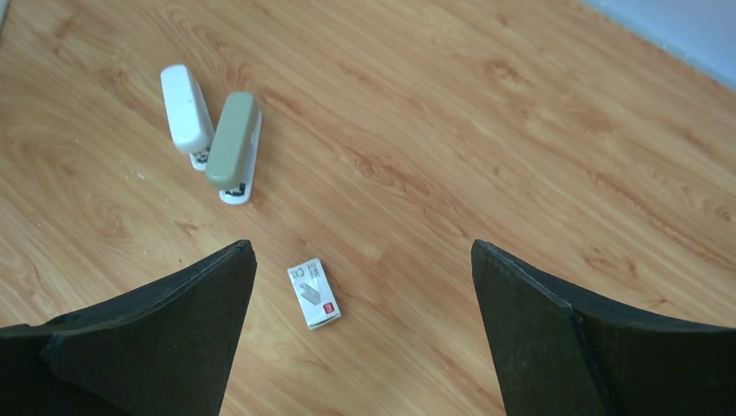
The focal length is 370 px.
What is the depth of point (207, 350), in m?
0.104
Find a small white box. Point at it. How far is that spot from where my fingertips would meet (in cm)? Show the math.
Where the fingertips would meet: pixel (349, 251), depth: about 14.9 cm
Small white box: pixel (307, 276), depth: about 33.1 cm
Forward = object depth - fingertip depth = 33.1 - 14.9 = 18.2 cm
Right of the fingertips: about -4.4 cm
Down from the fingertips: about 4.5 cm
Distance = sqrt(forward^2 + right^2 + down^2) = sqrt(18.2^2 + (-4.4)^2 + 4.5^2) = 19.3 cm
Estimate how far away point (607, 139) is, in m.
0.403
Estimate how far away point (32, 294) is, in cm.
33.3
